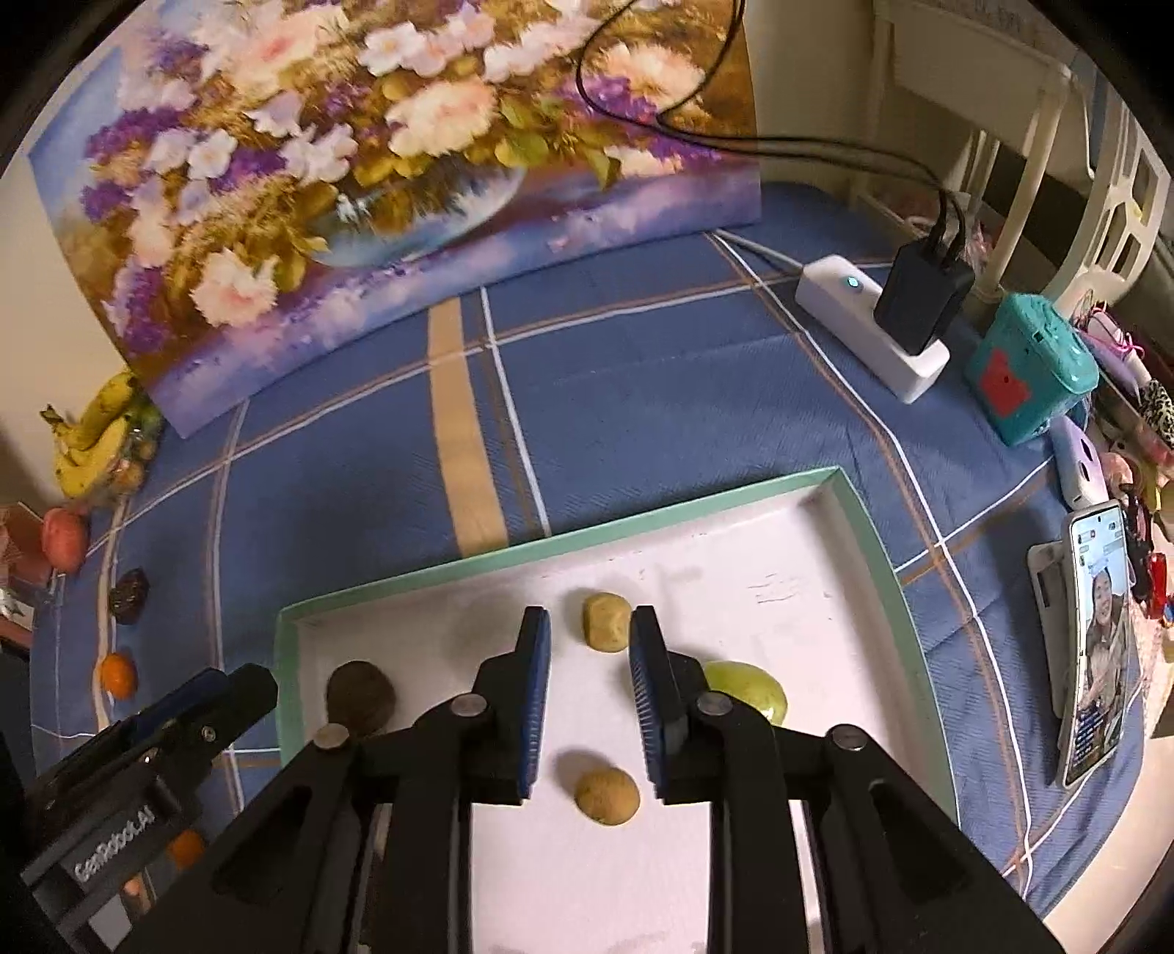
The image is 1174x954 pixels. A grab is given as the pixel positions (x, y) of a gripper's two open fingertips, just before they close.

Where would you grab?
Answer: [[554, 773], [663, 806]]

